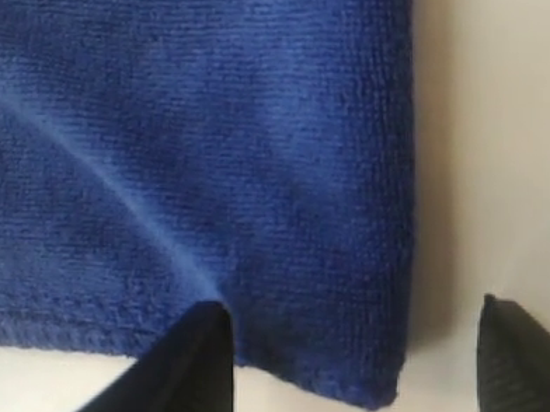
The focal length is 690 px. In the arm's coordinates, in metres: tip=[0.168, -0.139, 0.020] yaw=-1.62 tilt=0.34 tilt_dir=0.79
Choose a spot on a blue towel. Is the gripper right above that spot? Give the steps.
Blue towel: at (156, 112)
Where the gripper would land: (355, 350)
Offset right in the picture ≈ -0.037 m
Offset up in the picture ≈ 0.040 m
Picture right, in the arm's axes = (cos(yaw), sin(yaw)) = (cos(-1.62), sin(-1.62)) = (-0.049, -0.999)
Picture up, in the arm's axes = (-sin(yaw), cos(yaw)) = (0.999, -0.049)
Move = offset right × picture right + offset up × picture up = -0.037 × (-0.049, -0.999) + 0.040 × (0.999, -0.049) = (0.042, 0.035) m
Target = tip + move = (0.168, -0.139) + (0.042, 0.035) = (0.210, -0.104) m
Distance to move = √(0.042² + 0.035²) = 0.055 m
Lined up (within 0.02 m)? 0.055 ≥ 0.02, so no
